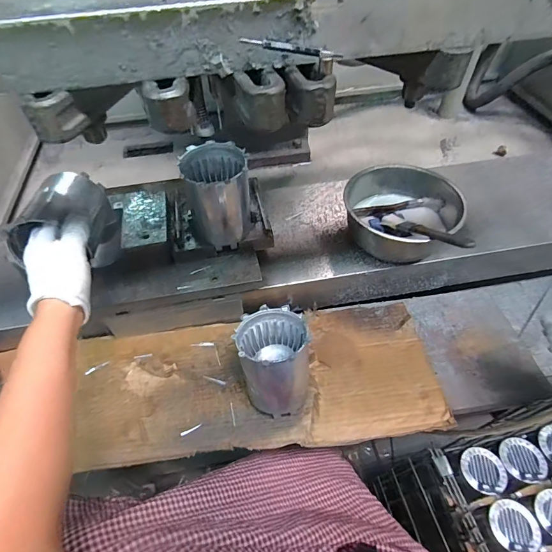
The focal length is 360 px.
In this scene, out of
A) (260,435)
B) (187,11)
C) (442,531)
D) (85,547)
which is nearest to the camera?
(187,11)

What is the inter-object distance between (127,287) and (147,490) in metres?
0.86

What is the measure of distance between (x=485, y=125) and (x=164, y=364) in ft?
3.65

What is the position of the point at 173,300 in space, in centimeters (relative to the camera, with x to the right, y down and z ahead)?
(-15.2, 3.9, 52.3)

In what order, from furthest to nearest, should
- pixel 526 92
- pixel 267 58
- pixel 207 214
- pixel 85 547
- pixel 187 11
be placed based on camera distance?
pixel 526 92 > pixel 207 214 > pixel 85 547 > pixel 267 58 > pixel 187 11

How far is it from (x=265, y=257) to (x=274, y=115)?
372mm

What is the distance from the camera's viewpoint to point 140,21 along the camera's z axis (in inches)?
9.19

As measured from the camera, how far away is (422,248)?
54.9cm

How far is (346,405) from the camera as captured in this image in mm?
482

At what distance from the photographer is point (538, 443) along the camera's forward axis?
2.329 ft

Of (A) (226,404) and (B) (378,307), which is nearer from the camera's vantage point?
(A) (226,404)

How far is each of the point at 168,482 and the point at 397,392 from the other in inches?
36.39

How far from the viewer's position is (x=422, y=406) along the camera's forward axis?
0.48 m

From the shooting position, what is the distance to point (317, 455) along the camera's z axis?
0.61 meters

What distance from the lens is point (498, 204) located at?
66.5 centimetres

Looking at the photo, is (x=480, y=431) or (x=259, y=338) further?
(x=480, y=431)

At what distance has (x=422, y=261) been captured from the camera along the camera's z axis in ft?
1.99

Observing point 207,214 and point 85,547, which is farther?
point 207,214

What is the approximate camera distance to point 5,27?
22.3 centimetres

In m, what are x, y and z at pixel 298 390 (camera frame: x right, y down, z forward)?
(0.031, 0.157, 0.470)

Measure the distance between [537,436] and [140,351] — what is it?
0.81 meters

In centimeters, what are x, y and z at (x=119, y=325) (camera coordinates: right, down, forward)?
(-24.6, 8.0, 54.9)

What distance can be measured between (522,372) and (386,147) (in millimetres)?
753
